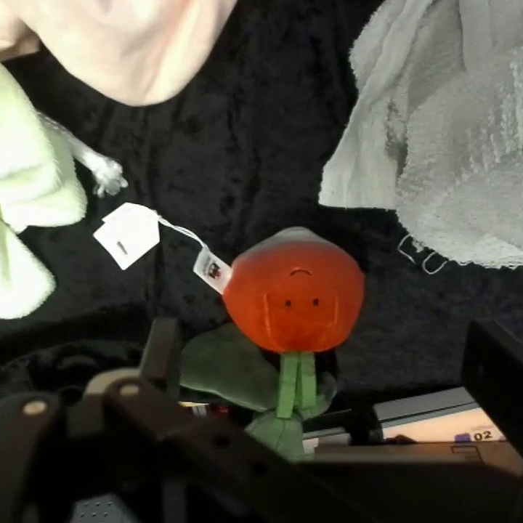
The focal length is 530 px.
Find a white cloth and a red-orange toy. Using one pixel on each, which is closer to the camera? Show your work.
White cloth: at (516, 129), depth ≈ 21.0 cm
Red-orange toy: at (293, 291), depth ≈ 29.0 cm
Compare the depths: 21.0 < 29.0
Closer: white cloth
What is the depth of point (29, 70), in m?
0.320
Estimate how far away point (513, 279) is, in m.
0.337
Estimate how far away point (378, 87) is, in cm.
26.3
